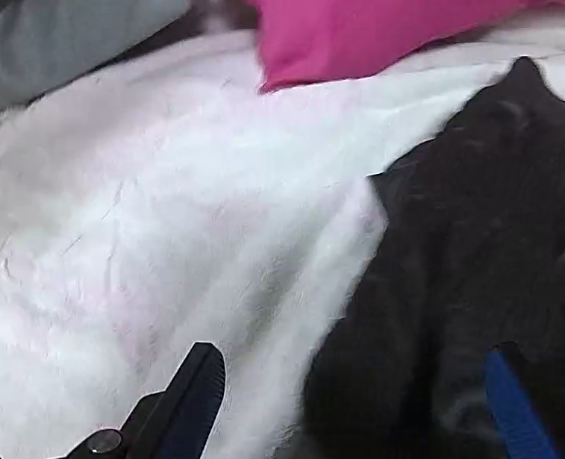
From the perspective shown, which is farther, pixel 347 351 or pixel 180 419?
pixel 347 351

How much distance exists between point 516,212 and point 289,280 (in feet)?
0.360

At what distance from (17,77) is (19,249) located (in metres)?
0.209

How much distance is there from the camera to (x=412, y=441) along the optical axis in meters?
0.114

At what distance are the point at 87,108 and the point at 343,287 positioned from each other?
11.17 inches

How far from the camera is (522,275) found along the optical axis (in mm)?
145

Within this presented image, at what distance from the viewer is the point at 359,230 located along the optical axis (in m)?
0.236

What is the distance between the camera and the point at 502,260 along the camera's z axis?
0.494 ft

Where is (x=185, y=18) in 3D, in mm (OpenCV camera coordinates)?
(-96, -195, 391)

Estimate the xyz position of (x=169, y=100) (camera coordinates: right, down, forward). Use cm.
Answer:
(-9.3, -10.2, 35.1)

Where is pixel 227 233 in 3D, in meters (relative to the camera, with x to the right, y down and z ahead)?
(-0.030, 0.002, 0.246)

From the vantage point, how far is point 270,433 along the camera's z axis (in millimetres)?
171

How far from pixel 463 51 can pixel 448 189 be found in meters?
0.241

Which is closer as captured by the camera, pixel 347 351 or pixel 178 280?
pixel 347 351

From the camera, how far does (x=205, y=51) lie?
1.339 feet

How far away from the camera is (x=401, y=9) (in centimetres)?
29.8

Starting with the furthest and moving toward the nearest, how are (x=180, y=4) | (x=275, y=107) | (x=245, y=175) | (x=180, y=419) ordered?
(x=180, y=4)
(x=275, y=107)
(x=245, y=175)
(x=180, y=419)

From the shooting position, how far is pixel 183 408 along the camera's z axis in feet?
0.293

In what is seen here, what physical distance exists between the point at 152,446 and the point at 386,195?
19.5 centimetres

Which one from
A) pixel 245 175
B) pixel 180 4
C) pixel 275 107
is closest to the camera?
pixel 245 175

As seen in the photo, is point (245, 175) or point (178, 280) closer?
point (178, 280)

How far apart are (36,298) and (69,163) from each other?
4.80 inches

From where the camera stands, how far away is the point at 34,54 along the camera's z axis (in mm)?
378
